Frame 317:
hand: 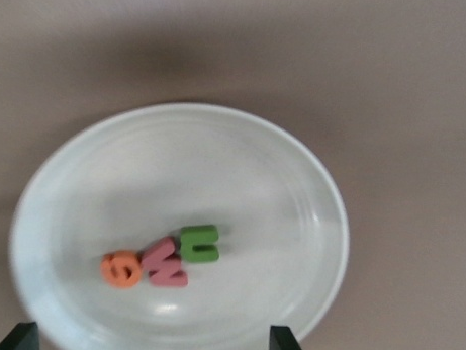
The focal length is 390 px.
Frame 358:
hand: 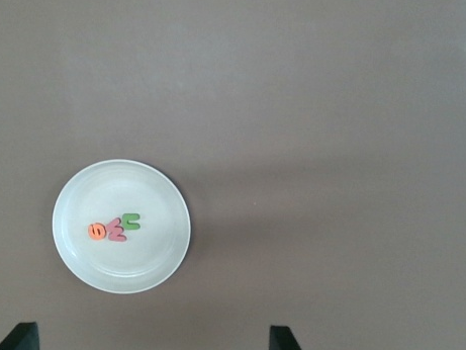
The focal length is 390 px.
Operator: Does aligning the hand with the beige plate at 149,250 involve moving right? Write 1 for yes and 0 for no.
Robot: 0
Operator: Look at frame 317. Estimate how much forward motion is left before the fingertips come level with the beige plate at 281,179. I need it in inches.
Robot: 2.9 inches forward.
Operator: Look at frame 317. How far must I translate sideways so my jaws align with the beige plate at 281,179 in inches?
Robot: Looks like 2.7 inches to the right.
